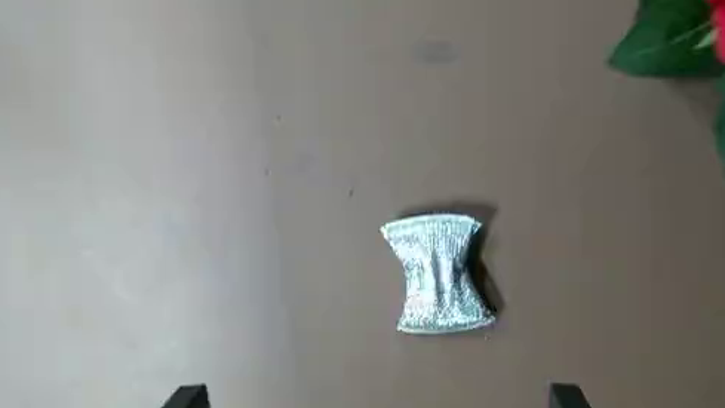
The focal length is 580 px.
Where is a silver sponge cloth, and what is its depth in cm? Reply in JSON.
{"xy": [432, 242], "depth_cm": 54.1}
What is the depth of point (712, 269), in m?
0.547
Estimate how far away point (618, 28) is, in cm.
52.0
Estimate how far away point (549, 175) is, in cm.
54.5
